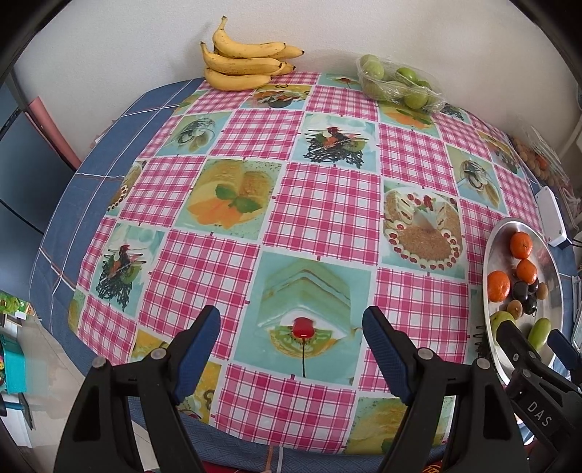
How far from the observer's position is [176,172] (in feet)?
0.958

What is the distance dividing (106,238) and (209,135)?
236 millimetres

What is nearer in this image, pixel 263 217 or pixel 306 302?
pixel 306 302

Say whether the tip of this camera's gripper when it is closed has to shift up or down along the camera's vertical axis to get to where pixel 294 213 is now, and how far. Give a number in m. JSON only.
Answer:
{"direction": "up", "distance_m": 0.076}

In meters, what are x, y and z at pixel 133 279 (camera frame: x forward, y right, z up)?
(0.228, -0.196, -0.036)

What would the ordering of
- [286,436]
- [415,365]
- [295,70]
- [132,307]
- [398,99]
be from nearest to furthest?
[415,365] → [286,436] → [132,307] → [398,99] → [295,70]

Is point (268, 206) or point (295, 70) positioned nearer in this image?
point (268, 206)

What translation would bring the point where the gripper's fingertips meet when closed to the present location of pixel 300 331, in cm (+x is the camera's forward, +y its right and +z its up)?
(6.6, 1.0, -4.0)

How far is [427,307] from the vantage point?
0.640ft

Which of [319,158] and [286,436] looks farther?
[319,158]

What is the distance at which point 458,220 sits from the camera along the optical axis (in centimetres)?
23.0

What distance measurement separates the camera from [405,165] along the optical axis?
269 millimetres

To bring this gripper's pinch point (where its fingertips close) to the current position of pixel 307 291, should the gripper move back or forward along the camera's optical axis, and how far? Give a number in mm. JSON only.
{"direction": "forward", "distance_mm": 82}

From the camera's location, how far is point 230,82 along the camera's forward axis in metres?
0.361

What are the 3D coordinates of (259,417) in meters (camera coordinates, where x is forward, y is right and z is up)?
(0.163, -0.029, -0.155)

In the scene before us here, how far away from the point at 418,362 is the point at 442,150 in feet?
1.180

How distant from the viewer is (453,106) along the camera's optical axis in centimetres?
34.3

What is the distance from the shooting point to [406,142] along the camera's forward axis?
0.936ft

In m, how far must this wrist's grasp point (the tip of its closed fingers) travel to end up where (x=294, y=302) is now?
0.080

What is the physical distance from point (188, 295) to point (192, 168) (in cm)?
18.7

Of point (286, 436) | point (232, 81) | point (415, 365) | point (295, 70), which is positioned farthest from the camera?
point (295, 70)

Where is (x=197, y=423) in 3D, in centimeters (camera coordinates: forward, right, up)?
(15.9, -9.2, -17.3)

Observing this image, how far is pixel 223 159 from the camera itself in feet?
0.956

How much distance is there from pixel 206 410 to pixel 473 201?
1.383 ft

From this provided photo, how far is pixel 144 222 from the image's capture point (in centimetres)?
26.1

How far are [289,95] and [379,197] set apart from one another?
275 millimetres

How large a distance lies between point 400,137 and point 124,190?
460mm
